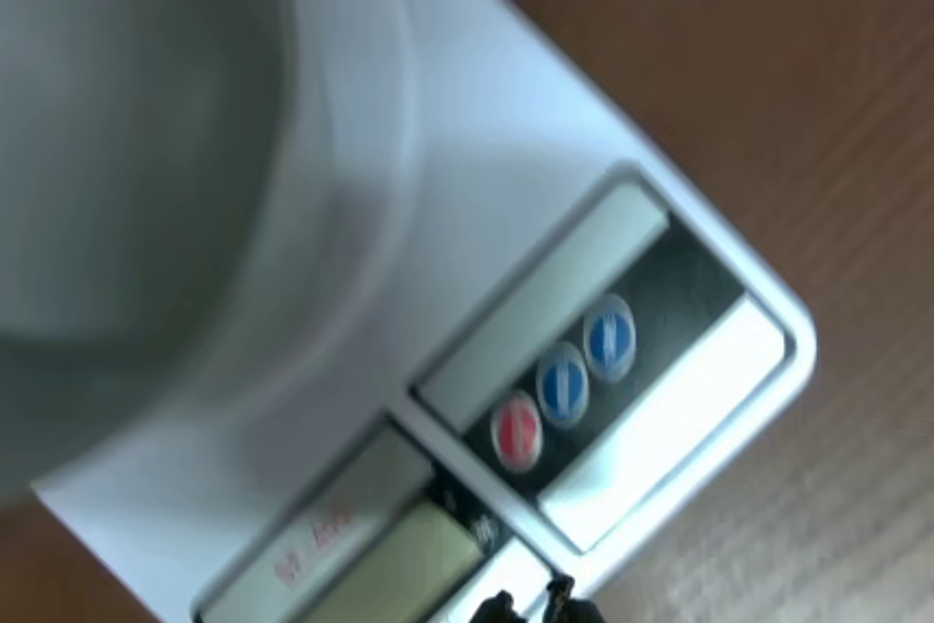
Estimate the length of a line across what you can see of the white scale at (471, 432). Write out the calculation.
Real size ≈ 15.0 cm
Edges: (145, 601), (625, 121)
Apparent size = √((625 - 145)² + (601 - 121)²) = 679 px
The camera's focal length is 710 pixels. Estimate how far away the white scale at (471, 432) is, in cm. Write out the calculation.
Depth = focal length · real size / apparent size = 710 · 15.0 / 679 = 15.7 cm
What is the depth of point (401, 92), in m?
0.137
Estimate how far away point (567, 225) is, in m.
0.148
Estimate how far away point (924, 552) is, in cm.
16.9
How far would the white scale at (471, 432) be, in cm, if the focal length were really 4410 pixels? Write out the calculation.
Depth = focal length · real size / apparent size = 4410 · 15.0 / 679 = 97.4 cm
